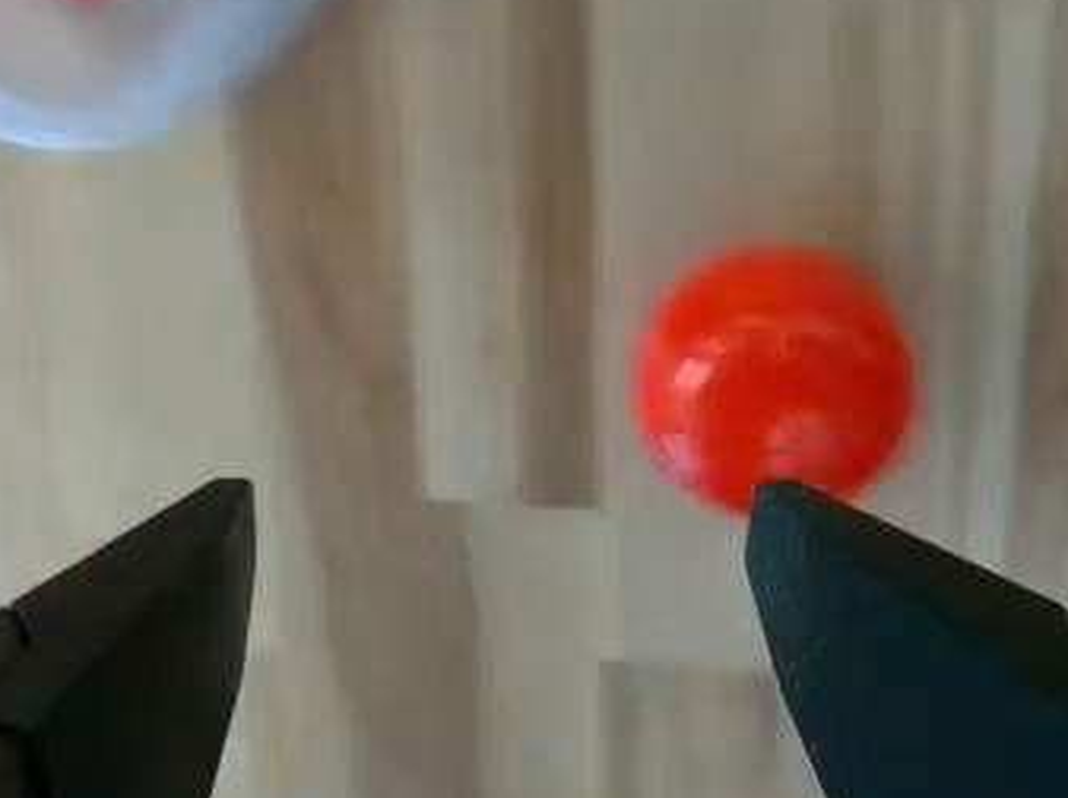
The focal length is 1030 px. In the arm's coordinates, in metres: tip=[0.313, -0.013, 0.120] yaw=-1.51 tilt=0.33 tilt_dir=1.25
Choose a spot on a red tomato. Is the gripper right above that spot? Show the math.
Red tomato: pixel (771, 378)
Where the gripper would land: (642, 330)
Error right in the image ≈ 0.026 m
Error up in the image ≈ -0.005 m
Image right, in the arm's axes = (cos(yaw), sin(yaw)) = (cos(-1.51), sin(-1.51)) = (0.061, -0.998)
Image up, in the arm's axes = (-sin(yaw), cos(yaw)) = (0.998, 0.061)
Move = error right × image right + error up × image up = 0.026 × (0.061, -0.998) + (-0.005) × (0.998, 0.061) = (-0.003, -0.026) m
Goal = tip + move = (0.313, -0.013) + (-0.003, -0.026) = (0.310, -0.039) m
Length of the move = √((-0.003)² + (-0.026)²) = 0.026 m
Lined up (within 0.02 m)? 0.026 ≥ 0.02, so no
